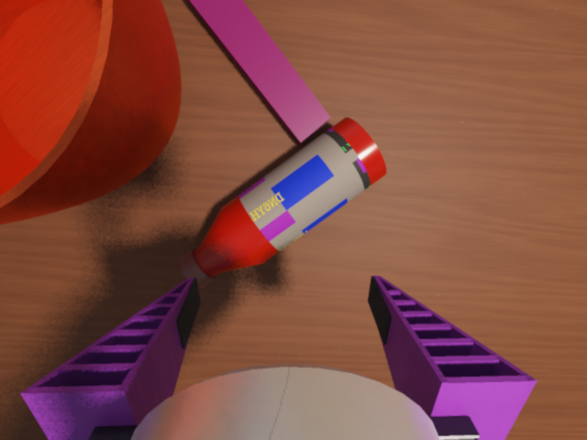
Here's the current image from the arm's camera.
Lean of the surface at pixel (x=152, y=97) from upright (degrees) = 3
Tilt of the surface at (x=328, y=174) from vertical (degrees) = 87
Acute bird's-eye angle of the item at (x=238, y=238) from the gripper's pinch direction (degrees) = 36
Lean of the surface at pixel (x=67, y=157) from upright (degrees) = 0
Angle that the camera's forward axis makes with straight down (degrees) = 9
